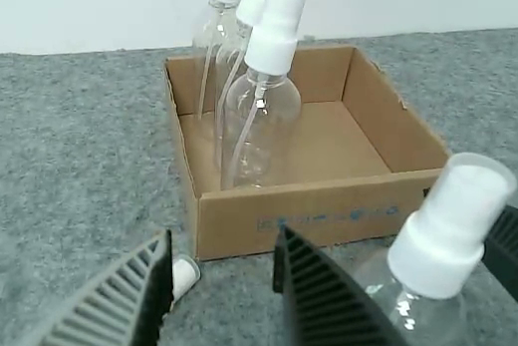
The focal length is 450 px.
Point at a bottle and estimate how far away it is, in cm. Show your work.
Position in the image: (261, 105)
Edge pixels: (234, 81), (294, 85)
Size in pixels = √((294 - 234)² + (85 - 81)²) = 60 px
Actual size ≈ 3.2 cm
Distance from the camera = focal length · actual size / size in pixels = 450 · 3.2 / 60 = 24.0 cm
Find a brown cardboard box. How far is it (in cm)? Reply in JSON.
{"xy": [366, 160], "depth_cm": 34.3}
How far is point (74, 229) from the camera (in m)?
0.289
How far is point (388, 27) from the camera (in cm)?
50.2
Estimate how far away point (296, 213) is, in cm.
25.1
